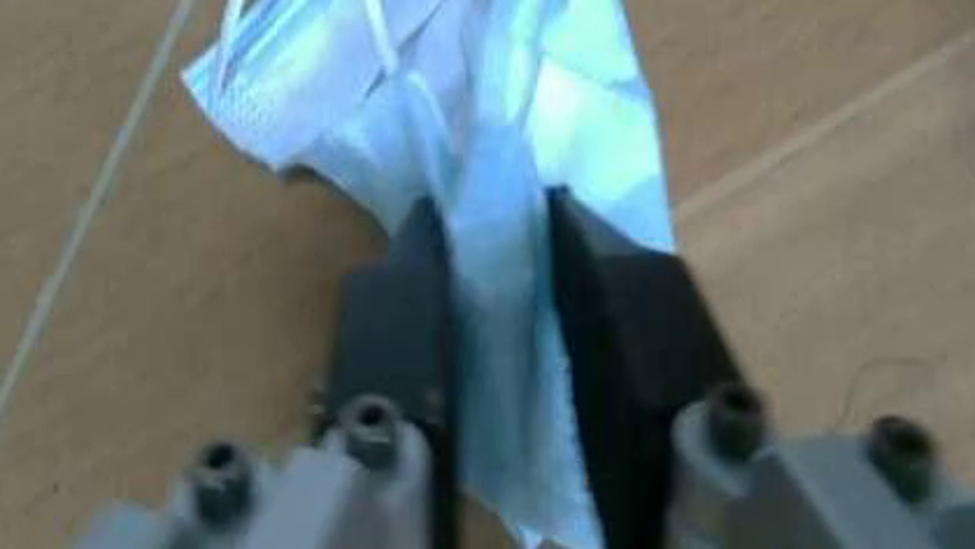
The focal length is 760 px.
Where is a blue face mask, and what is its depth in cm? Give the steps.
Pixel: (438, 52)
Edge pixels: (239, 146), (651, 113)
Span in the image = √((651 − 239)² + (146 − 113)²) = 413 px
Actual span ≈ 8.8 cm
Distance = focal length × actual span ÷ span in the image = 760 × 8.8 ÷ 413 = 16.2 cm
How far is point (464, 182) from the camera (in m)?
0.14
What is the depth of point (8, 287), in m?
0.16
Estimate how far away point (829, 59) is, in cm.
16.6
